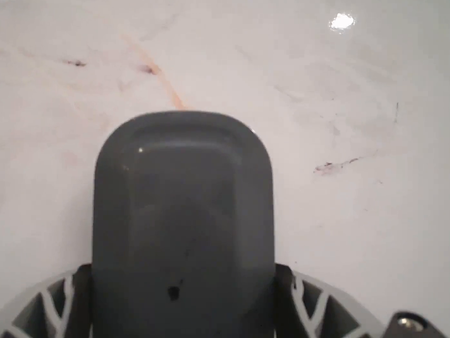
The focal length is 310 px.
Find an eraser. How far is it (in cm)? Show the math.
Pixel: (182, 267)
Edges: (91, 292), (273, 294)
Size in pixels = √((273 - 91)² + (294 - 292)²) = 182 px
Actual size ≈ 5.8 cm
Distance = focal length × actual size / size in pixels = 310 × 5.8 / 182 = 9.9 cm
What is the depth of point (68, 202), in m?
0.12
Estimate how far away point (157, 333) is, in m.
0.09
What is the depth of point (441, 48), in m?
0.15
